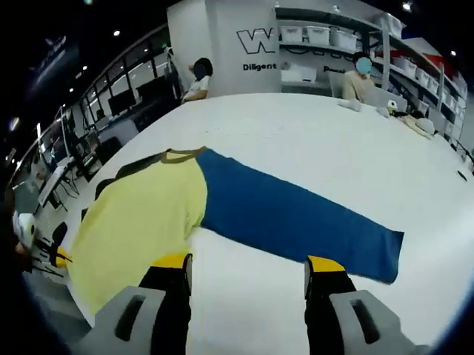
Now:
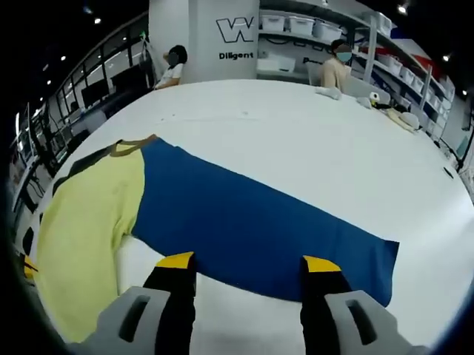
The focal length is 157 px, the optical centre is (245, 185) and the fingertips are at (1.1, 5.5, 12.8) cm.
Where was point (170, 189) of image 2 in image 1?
[231, 191]
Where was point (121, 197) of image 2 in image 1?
[186, 198]
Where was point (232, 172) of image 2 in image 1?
[279, 179]
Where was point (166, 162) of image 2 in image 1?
[222, 170]
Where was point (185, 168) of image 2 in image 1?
[239, 175]
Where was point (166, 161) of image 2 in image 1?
[221, 169]
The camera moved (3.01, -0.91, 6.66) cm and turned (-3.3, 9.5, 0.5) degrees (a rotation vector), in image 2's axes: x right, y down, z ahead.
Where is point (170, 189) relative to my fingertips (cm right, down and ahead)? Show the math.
Match in image 1: (231, 191)
Lens distortion: too large to triangulate
Depth ≈ 18.3 cm
Right of the camera ≈ -9.4 cm
Down from the camera ≈ 0.6 cm
From the fingertips = (right, down, depth) - fingertips = (-9.4, 0.6, 18.3) - (1.1, 5.5, 12.8) = (-10.5, -4.9, 5.5) cm
Between the fingers? no
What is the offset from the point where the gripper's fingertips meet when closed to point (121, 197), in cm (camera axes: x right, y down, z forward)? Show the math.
Match in image 1: (186, 198)
Lens distortion: too large to triangulate
Depth ≈ 17.1 cm
Right of the camera ≈ -17.5 cm
Down from the camera ≈ 1.8 cm
From the fingertips = (right, down, depth) - fingertips = (-17.5, 1.8, 17.1) - (1.1, 5.5, 12.8) = (-18.6, -3.7, 4.3) cm
Between the fingers? no
